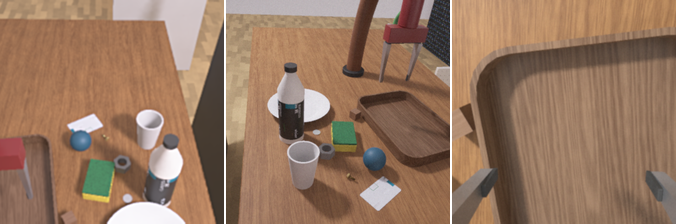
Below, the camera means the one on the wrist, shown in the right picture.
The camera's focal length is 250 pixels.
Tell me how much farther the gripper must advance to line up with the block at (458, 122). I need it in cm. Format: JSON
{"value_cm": 10}
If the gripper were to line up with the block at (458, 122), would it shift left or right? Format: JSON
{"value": "left"}
